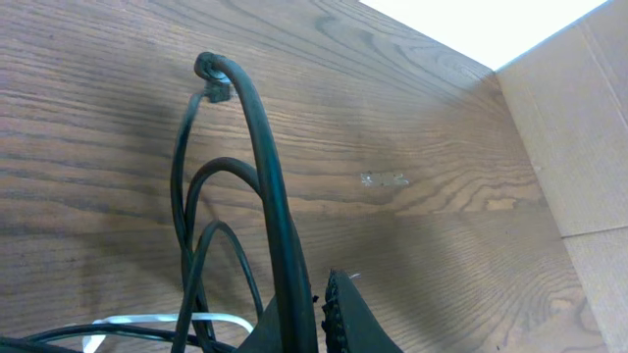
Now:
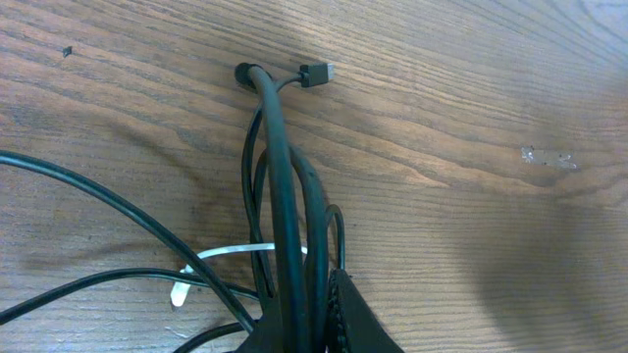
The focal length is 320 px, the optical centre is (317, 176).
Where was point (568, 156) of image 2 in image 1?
[401, 174]
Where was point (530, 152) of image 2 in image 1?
[368, 176]
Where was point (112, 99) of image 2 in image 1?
out of view
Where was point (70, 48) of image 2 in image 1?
out of view
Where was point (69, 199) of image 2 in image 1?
out of view
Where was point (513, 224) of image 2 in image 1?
[359, 242]
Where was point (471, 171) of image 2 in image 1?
[316, 202]
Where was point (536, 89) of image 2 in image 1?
[368, 121]
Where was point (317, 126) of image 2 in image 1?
[150, 186]
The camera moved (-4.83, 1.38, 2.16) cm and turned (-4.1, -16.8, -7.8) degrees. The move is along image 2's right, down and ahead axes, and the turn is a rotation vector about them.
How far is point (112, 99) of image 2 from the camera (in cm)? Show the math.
In image 1: out of view, so can't triangulate
Estimated depth: about 18.4 cm
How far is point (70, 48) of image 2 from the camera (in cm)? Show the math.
In image 1: out of view, so can't triangulate
Estimated depth: about 18.2 cm
